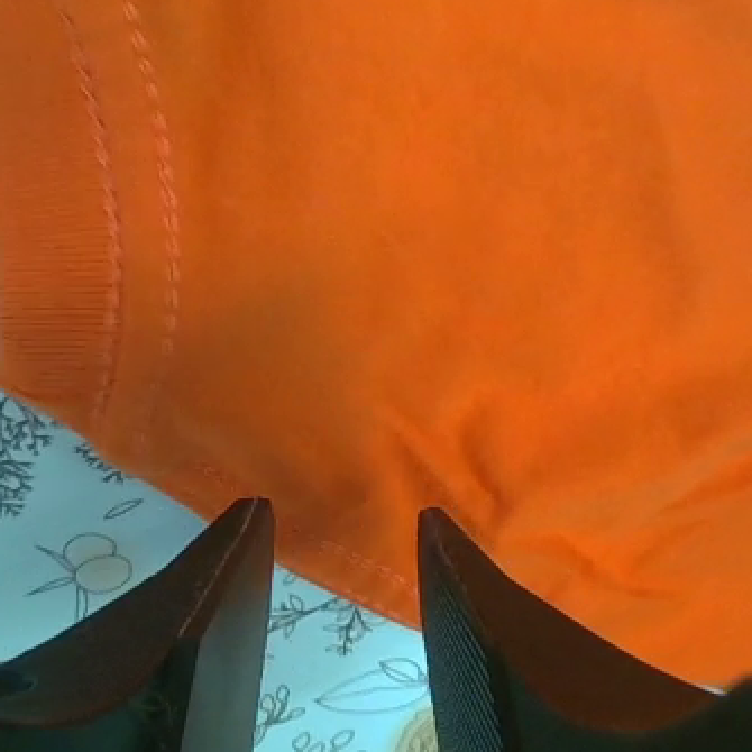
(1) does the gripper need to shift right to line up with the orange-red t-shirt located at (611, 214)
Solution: Yep.
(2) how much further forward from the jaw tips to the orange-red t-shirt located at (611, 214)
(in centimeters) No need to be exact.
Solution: 4
